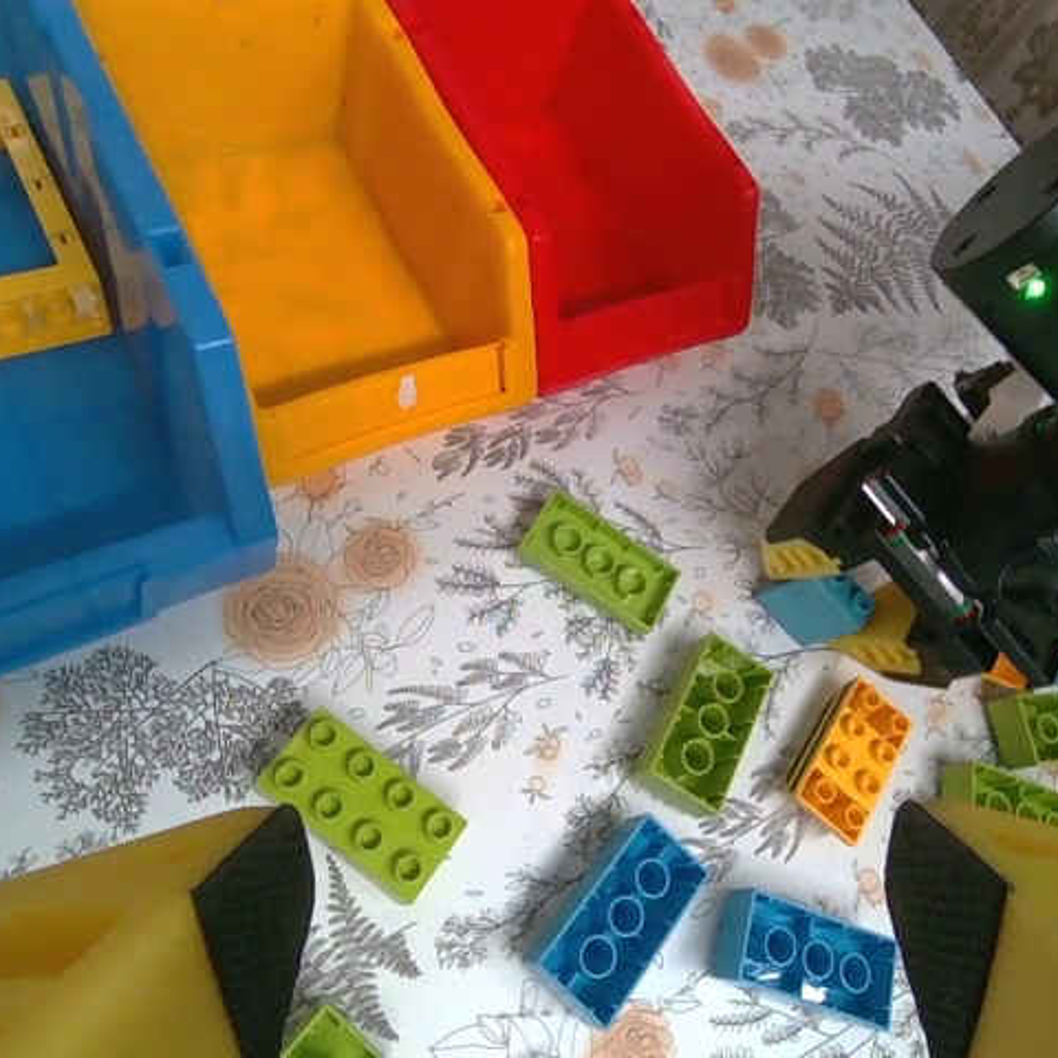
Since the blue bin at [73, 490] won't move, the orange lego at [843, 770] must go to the left in the image to meet it.
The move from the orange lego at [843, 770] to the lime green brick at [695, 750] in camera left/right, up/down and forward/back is 6.1cm to the left, 1.1cm up and 1.2cm back.
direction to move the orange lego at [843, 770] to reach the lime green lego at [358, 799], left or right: left
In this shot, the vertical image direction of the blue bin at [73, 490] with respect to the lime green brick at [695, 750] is up.
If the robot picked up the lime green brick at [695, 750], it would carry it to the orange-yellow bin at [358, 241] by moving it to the left in the frame.
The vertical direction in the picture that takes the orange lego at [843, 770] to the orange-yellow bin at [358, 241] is up.
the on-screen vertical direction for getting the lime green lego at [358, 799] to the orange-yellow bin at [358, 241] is up
